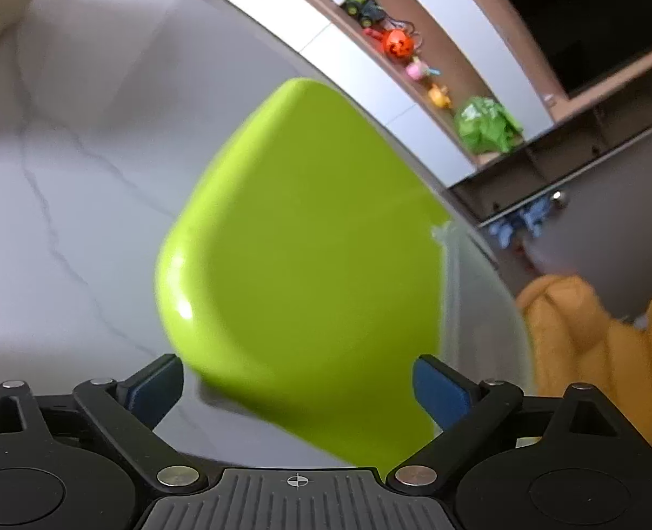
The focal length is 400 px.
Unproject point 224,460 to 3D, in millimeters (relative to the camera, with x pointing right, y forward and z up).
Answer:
(-79, 289, -156)

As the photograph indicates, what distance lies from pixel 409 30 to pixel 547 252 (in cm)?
226.5

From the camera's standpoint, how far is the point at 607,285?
3.487 metres

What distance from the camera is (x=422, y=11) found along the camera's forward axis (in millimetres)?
1770

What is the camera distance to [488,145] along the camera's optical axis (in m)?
2.140

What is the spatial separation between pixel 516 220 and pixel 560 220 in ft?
1.596

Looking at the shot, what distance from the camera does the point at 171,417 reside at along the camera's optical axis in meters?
0.273

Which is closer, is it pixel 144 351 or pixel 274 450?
pixel 144 351

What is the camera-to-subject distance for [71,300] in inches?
9.84

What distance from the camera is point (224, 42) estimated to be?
533 mm

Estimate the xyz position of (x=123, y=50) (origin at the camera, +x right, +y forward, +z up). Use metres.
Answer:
(-0.228, 0.376, 0.248)

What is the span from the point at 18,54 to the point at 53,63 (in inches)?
1.61

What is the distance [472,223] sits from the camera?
2.530 metres

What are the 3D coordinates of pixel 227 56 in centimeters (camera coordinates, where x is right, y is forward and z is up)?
(-13.8, 52.0, 30.3)

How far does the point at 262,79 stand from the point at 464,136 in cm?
183.0

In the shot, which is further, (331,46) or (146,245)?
(331,46)

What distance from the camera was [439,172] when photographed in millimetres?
2287

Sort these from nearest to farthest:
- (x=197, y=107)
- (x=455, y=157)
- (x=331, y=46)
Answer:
1. (x=197, y=107)
2. (x=331, y=46)
3. (x=455, y=157)

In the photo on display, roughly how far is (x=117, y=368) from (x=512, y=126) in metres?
2.290

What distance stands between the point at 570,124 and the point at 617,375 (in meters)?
1.644

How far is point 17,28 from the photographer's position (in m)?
0.271

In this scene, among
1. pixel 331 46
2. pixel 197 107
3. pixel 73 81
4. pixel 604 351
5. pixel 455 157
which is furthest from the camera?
pixel 455 157

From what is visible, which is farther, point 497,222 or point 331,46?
point 497,222
